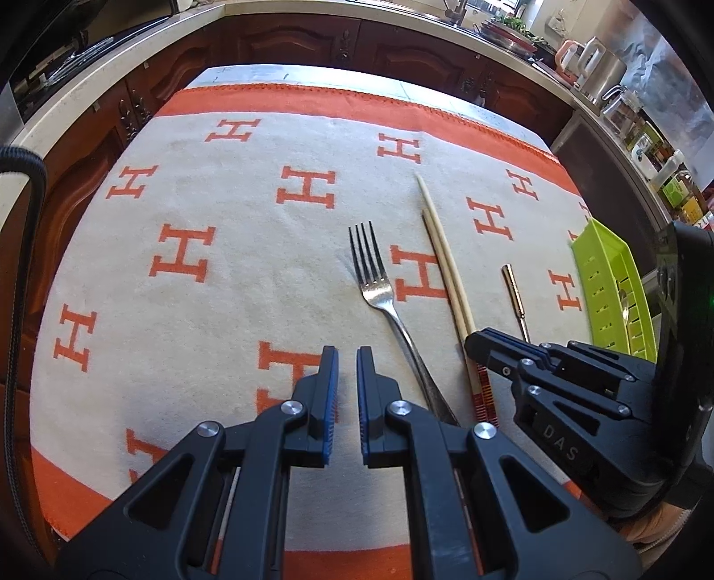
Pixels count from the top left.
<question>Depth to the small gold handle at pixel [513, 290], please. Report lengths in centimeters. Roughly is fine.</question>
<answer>Its depth is about 20 cm.</answer>
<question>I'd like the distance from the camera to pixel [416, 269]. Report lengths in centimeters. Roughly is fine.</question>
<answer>It's roughly 19 cm from the lens.</answer>
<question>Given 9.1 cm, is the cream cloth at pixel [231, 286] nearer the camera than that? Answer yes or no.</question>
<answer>No</answer>
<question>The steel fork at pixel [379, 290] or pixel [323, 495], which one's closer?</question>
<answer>Looks like pixel [323, 495].</answer>
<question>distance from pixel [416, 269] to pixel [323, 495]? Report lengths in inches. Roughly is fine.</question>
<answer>Around 6 in.</answer>
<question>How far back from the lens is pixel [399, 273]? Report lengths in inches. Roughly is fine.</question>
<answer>Around 7 in.</answer>
